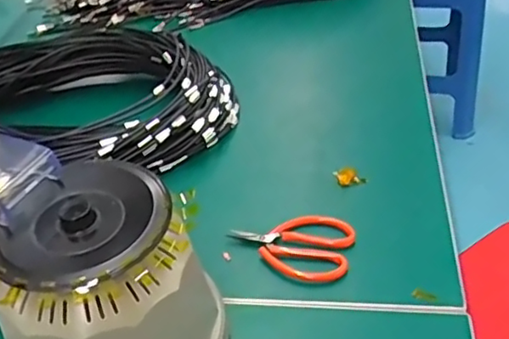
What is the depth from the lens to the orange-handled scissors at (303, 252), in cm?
54.3
